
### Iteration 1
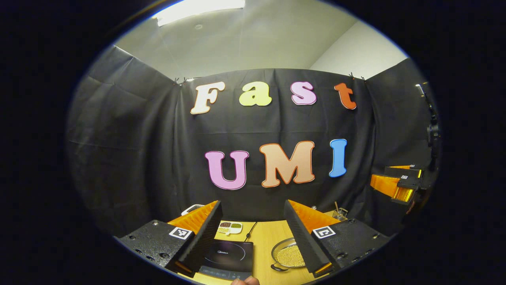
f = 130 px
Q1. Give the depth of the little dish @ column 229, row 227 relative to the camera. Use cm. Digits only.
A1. 65.4

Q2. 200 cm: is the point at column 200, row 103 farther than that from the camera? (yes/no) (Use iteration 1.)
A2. No.

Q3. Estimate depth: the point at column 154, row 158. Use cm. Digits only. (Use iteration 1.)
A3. 68.9


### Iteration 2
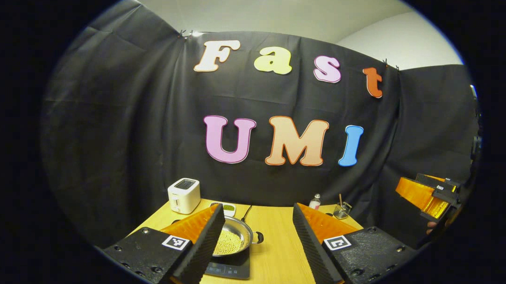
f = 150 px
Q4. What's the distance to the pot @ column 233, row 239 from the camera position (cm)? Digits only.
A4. 45.7

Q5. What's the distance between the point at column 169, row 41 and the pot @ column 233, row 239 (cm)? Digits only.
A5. 134.0

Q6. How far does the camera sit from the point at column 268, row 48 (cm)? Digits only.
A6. 75.6

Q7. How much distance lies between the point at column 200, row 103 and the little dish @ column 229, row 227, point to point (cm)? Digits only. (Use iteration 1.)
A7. 103.7

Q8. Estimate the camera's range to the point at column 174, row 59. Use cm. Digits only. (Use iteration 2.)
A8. 80.2

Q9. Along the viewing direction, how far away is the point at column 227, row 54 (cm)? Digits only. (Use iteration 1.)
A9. 147.3

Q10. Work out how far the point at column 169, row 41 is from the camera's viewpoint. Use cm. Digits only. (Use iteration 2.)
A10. 67.8

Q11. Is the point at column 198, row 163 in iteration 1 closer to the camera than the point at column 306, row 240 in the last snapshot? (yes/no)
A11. No.

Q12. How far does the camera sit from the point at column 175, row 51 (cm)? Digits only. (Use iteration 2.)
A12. 78.2

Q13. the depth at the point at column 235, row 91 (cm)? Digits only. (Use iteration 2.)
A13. 80.3

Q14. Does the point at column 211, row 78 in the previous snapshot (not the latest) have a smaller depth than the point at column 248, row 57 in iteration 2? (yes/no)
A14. No.

